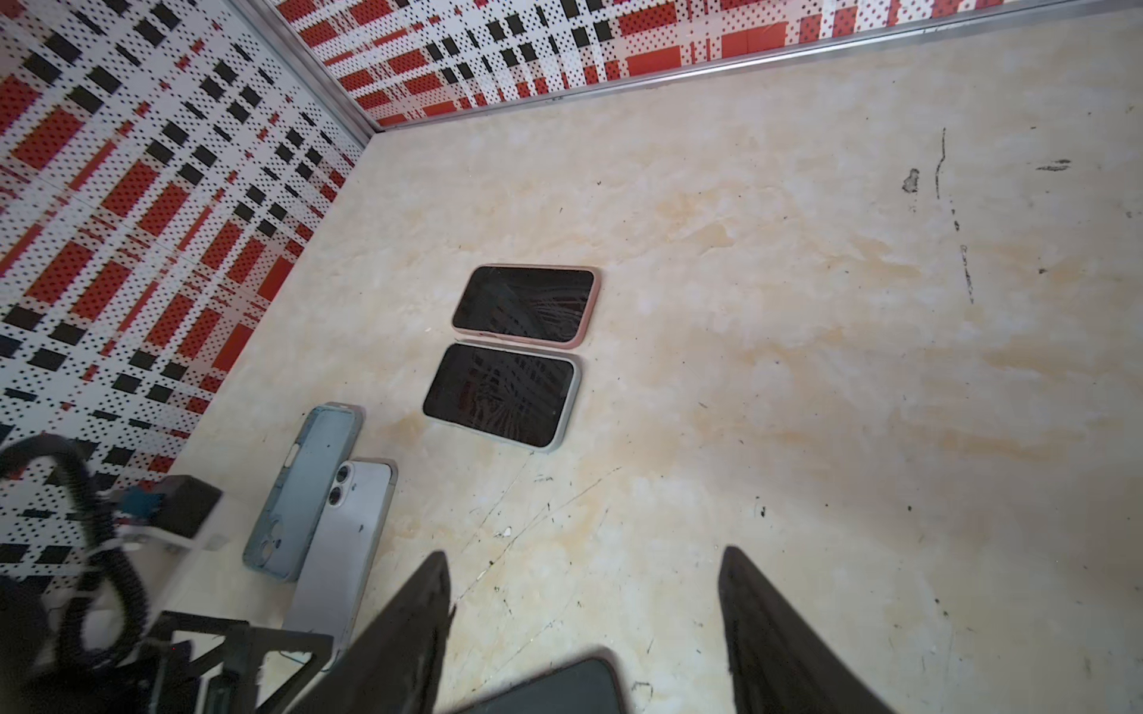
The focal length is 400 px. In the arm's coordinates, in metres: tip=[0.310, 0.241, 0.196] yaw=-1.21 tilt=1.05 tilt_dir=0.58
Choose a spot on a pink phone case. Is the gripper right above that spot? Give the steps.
Pink phone case: pixel (478, 333)
Spot straight below the gripper: (686, 594)
Error right in the image ~ -0.164 m
Error up in the image ~ 0.207 m
Image right, in the arm's axes = (cos(yaw), sin(yaw)) = (cos(-1.21), sin(-1.21)) = (0.353, -0.936)
Image up, in the arm's axes = (-sin(yaw), cos(yaw)) = (0.936, 0.353)
Move = error right * image right + error up * image up = -0.164 * (0.353, -0.936) + 0.207 * (0.936, 0.353) = (0.136, 0.227) m
New position = tip + move = (0.310, 0.241) + (0.136, 0.227) = (0.446, 0.468) m
Distance to move = sqrt(0.136**2 + 0.227**2) = 0.265 m
Lined up (within 0.02 m)? 0.265 >= 0.02, so no
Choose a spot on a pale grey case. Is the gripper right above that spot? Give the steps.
Pale grey case: pixel (343, 548)
Spot straight below the gripper: (686, 594)
Error right in the image ~ -0.288 m
Error up in the image ~ 0.037 m
Image right, in the arm's axes = (cos(yaw), sin(yaw)) = (cos(-1.21), sin(-1.21)) = (0.353, -0.936)
Image up, in the arm's axes = (-sin(yaw), cos(yaw)) = (0.936, 0.353)
Move = error right * image right + error up * image up = -0.288 * (0.353, -0.936) + 0.037 * (0.936, 0.353) = (-0.067, 0.283) m
New position = tip + move = (0.310, 0.241) + (-0.067, 0.283) = (0.243, 0.524) m
Distance to move = sqrt((-0.067)**2 + 0.283**2) = 0.291 m
Lined up (within 0.02 m)? 0.291 >= 0.02, so no
